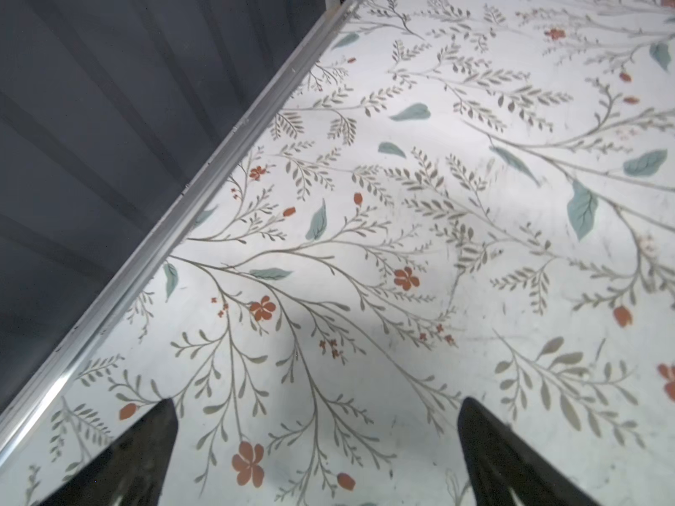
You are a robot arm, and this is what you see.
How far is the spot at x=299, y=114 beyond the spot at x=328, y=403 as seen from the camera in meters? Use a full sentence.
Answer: The distance from the camera to the spot at x=299, y=114 minus the distance to the spot at x=328, y=403 comes out to 0.098 meters.
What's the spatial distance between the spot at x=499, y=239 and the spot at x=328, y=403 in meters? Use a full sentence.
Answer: The Euclidean distance from the spot at x=499, y=239 to the spot at x=328, y=403 measures 0.136 meters.
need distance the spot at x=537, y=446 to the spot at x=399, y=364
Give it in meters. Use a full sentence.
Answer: In the real scene, the spot at x=537, y=446 and the spot at x=399, y=364 are separated by 0.067 meters, point to point.
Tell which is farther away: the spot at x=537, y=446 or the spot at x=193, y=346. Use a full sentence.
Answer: Seen from the camera, of the spot at x=537, y=446 and the spot at x=193, y=346 the further one is the spot at x=193, y=346.
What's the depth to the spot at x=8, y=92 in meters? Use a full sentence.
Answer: The distance between the lens and the spot at x=8, y=92 is 0.155 meters.
